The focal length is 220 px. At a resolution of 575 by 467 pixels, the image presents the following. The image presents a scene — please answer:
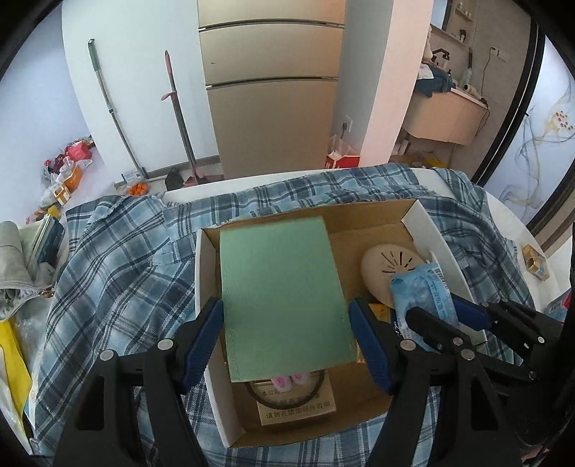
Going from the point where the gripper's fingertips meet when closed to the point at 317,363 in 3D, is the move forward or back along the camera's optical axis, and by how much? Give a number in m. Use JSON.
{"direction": "back", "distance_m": 0.023}

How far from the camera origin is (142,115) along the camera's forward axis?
99.4 cm

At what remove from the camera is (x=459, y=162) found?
1473 mm

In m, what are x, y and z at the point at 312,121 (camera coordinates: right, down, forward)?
(0.110, -0.528, 0.864)

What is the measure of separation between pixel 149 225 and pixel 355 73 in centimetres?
128.5

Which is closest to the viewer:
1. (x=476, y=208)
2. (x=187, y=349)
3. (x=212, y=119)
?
(x=187, y=349)

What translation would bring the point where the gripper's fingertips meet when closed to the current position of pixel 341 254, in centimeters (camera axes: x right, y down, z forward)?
(5.6, -2.2, 9.6)

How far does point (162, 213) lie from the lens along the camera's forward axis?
9.82 inches

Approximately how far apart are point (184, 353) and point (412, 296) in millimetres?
146

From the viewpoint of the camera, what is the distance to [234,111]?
2.454 feet

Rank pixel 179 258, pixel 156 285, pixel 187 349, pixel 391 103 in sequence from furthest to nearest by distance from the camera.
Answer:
pixel 391 103 → pixel 179 258 → pixel 156 285 → pixel 187 349

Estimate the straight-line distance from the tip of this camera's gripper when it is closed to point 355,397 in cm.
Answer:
10.6

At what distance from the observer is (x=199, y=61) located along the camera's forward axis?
2.768 ft

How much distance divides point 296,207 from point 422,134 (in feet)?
4.467

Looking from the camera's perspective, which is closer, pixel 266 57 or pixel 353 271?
pixel 353 271

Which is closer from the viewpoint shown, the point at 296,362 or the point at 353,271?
the point at 296,362

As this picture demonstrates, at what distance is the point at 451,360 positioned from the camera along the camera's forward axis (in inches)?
2.39

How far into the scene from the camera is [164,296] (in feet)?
0.611

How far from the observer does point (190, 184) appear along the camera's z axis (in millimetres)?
1277

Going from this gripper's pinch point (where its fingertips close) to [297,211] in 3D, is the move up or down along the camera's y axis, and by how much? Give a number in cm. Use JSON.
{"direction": "up", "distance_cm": 6.4}

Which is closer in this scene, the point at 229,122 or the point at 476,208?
the point at 476,208

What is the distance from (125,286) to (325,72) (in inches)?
36.30

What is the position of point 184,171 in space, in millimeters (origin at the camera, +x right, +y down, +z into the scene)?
(-752, -515, 1434)

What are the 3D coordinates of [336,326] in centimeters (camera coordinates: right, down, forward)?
(2.7, 4.6, 11.4)

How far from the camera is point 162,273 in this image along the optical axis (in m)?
0.203

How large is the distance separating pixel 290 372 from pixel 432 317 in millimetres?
100

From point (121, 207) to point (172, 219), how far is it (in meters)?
0.078
